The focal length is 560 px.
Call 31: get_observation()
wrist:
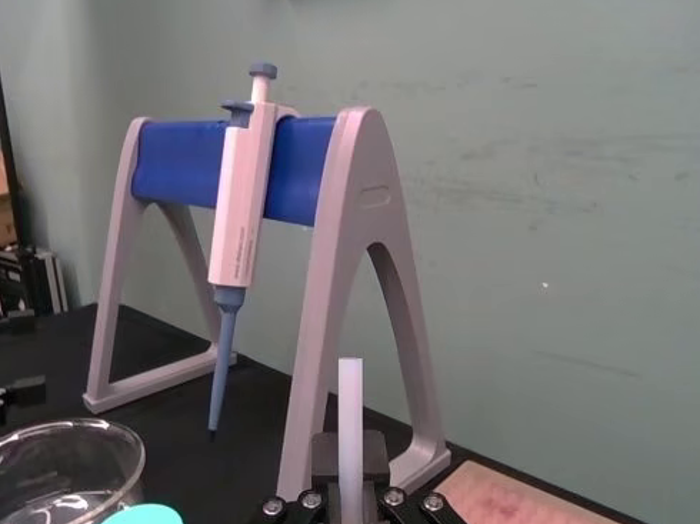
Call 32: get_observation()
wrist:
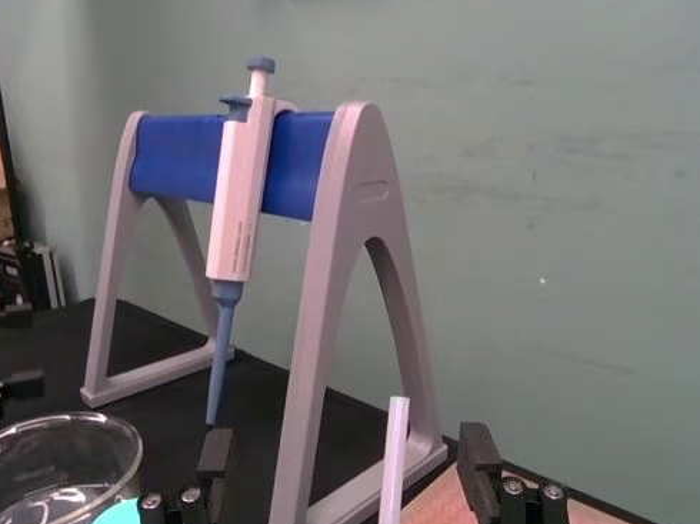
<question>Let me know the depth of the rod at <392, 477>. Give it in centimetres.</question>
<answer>~19.1 cm</answer>
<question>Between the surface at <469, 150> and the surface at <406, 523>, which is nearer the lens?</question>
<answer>The surface at <406, 523></answer>
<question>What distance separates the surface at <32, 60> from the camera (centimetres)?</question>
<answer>~144.6 cm</answer>
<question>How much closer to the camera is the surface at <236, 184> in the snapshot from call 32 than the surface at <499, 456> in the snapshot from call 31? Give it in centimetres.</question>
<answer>42.7 cm</answer>
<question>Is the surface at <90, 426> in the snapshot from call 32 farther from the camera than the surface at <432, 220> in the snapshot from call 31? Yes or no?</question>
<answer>No</answer>
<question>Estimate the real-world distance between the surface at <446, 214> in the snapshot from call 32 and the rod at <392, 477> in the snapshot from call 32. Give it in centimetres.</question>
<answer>~58.5 cm</answer>
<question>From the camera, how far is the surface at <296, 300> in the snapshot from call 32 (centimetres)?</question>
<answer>~95.7 cm</answer>
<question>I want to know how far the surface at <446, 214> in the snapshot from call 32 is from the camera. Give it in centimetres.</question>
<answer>~74.9 cm</answer>
